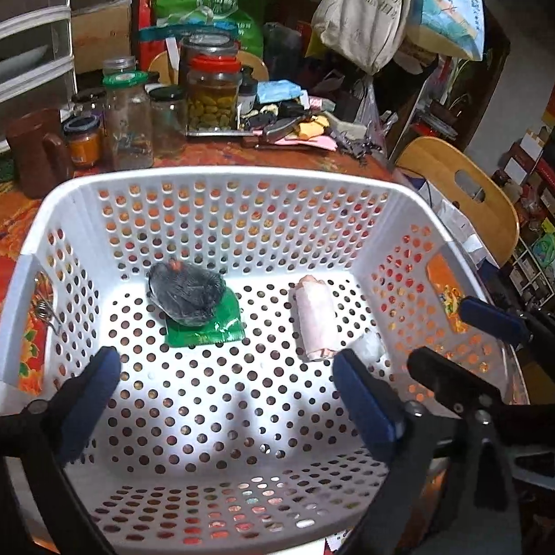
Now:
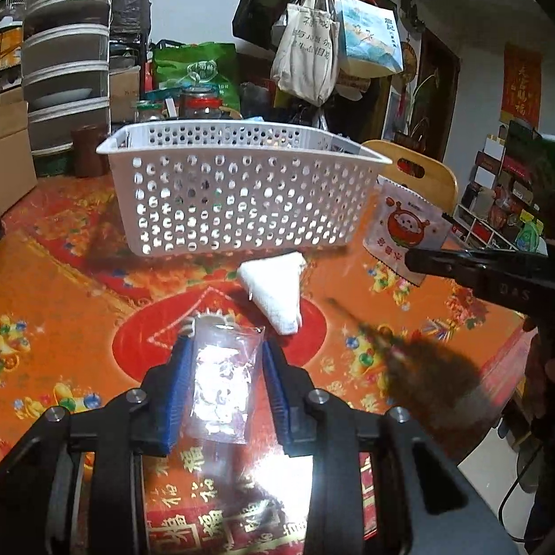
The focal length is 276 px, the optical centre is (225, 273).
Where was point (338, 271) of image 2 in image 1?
hidden
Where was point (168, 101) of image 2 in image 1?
[169, 41]
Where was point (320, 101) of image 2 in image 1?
[374, 69]
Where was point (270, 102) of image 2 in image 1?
[302, 49]
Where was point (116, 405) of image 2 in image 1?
on the gripper
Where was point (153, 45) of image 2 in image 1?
out of view
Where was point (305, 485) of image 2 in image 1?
out of view
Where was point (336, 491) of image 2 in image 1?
on the gripper
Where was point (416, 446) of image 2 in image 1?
on the gripper
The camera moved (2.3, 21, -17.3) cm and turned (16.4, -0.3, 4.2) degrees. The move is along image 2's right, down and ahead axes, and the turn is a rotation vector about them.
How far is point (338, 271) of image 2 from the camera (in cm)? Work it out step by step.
Same point in image 1: hidden, so can't triangulate
Depth by eye ≈ 28.9 cm
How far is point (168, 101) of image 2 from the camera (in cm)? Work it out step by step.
Same point in image 1: (169, 41)
Lens distortion: too large to triangulate
Depth by eye ≈ 95.7 cm
